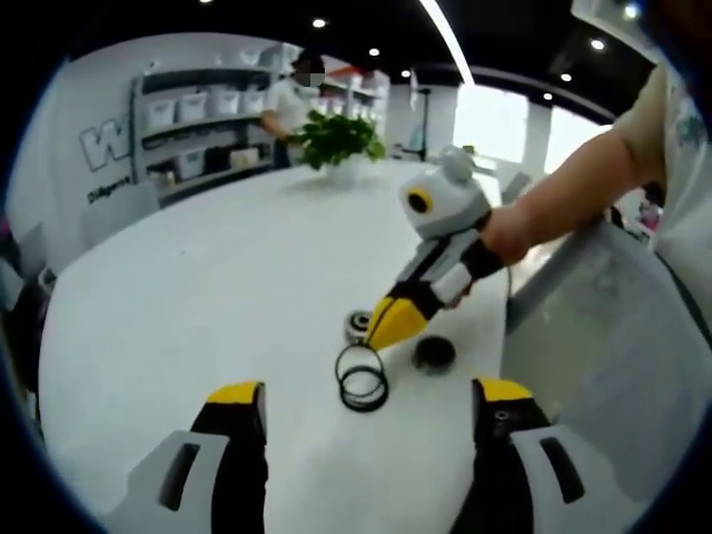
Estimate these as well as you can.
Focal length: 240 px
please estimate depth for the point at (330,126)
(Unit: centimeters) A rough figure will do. 73 cm
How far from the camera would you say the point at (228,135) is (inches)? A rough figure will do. 80 in
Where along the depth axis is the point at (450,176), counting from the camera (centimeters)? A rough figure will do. 19 cm
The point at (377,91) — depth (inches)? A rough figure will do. 134 in
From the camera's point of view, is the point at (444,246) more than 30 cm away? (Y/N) N
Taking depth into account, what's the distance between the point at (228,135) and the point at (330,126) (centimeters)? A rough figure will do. 220 cm
